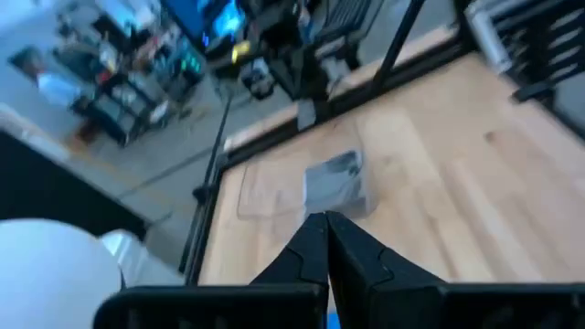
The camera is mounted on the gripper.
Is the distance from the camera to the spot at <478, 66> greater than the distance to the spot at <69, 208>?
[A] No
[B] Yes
A
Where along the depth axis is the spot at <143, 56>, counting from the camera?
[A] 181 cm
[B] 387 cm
B
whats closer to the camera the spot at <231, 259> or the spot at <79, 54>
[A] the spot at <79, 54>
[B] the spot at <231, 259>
B
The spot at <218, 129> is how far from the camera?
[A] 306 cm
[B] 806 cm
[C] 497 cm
A
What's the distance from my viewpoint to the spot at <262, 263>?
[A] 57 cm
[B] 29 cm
A
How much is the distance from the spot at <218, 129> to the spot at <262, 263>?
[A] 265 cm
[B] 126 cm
A
